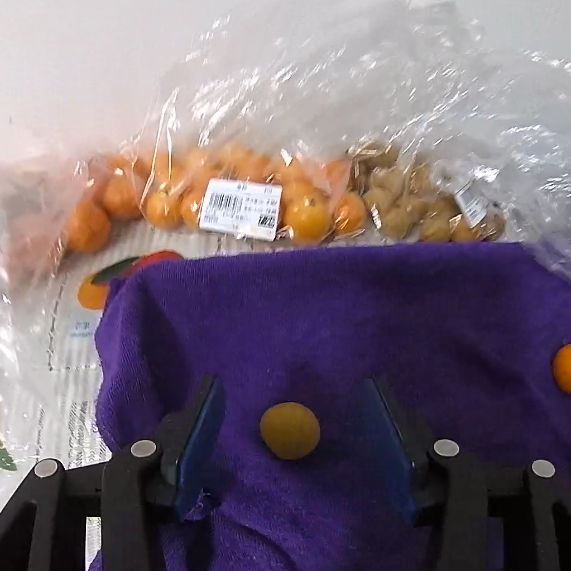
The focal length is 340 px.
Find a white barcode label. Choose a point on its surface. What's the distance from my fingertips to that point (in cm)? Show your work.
Where the fingertips would meet: pixel (293, 383), depth ~ 13.1 cm
White barcode label: pixel (240, 209), depth ~ 23.4 cm
Forward = object depth - fingertip depth = 23.4 - 13.1 = 10.3 cm
Right of the fingertips ~ -3.8 cm
Down from the fingertips ~ -9.4 cm
Total distance = sqrt(forward**2 + right**2 + down**2) = sqrt(10.3**2 + (-3.8)**2 + (-9.4)**2) = 14.5 cm
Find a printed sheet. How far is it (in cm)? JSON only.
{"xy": [71, 332], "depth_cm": 19.9}
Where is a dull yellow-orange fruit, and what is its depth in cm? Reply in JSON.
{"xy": [289, 431], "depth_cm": 14.8}
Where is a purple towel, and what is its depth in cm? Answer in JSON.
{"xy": [356, 310], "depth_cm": 20.7}
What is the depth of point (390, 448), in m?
0.081
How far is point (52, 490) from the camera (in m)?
0.055
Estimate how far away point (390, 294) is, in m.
0.209
